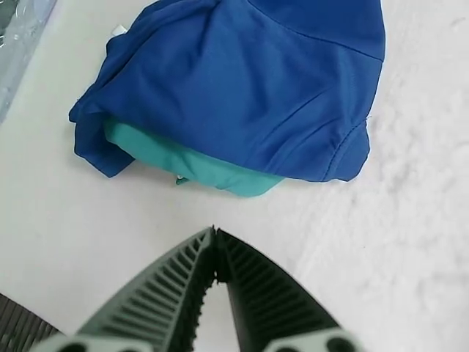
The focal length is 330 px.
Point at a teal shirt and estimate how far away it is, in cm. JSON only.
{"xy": [198, 165], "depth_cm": 26.9}
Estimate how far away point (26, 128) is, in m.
0.360
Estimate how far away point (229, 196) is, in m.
0.301
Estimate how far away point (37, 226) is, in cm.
34.1
